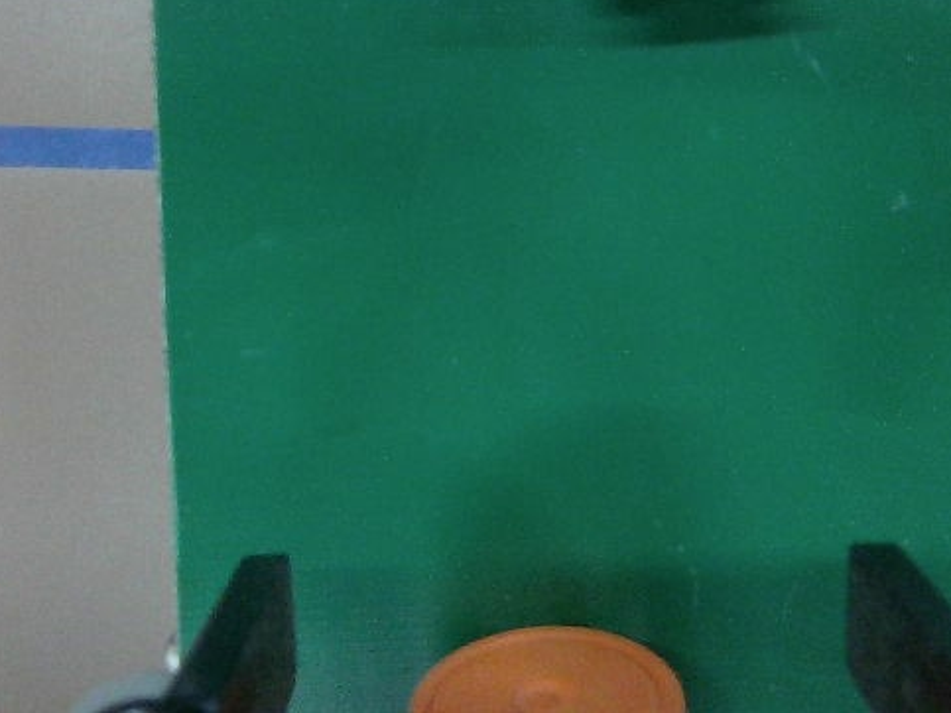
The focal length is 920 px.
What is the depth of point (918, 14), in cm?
15.5
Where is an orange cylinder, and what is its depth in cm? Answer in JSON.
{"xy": [540, 678], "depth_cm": 16.6}
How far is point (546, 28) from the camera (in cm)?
15.5
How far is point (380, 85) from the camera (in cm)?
15.6
